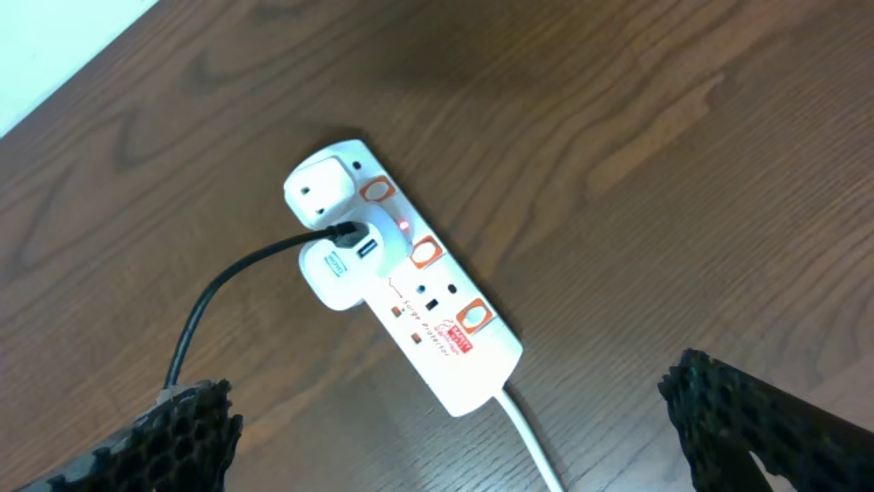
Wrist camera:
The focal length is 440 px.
What's the fingertip-to-target distance if the target is the socket @ x=410, y=286, in inches?
8.1
In this image, is the plug @ x=335, y=267 less than 3.8 inches from the tips of the fingers? (Y/N)
N
